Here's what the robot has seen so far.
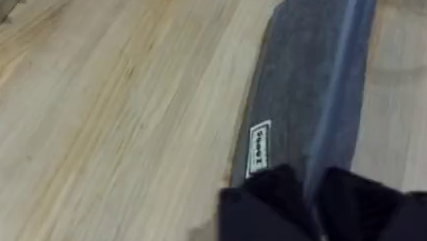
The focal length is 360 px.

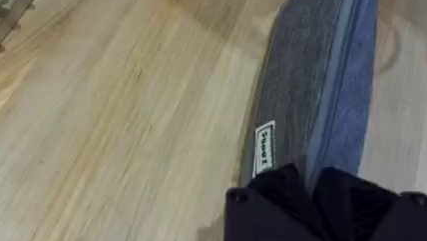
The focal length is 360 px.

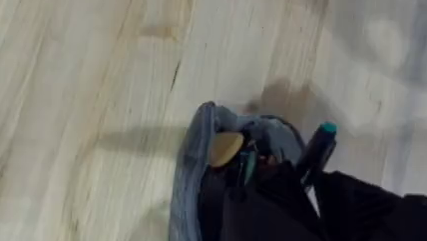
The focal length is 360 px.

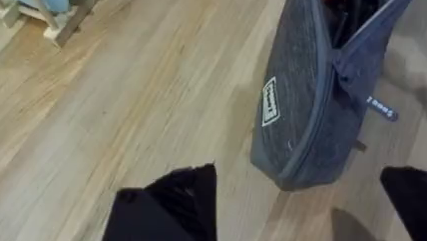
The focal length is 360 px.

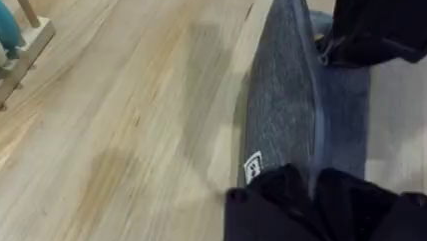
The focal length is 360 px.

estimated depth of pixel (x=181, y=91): 33 centimetres
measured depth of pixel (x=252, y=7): 40 centimetres
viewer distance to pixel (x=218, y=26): 38 centimetres
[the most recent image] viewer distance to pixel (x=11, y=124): 30 centimetres
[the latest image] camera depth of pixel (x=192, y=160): 29 centimetres
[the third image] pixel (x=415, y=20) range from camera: 39 centimetres
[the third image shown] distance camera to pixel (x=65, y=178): 35 centimetres
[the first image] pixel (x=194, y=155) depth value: 28 centimetres
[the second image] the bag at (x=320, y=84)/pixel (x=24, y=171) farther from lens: pixel (x=24, y=171)
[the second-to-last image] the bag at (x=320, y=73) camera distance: 25 centimetres
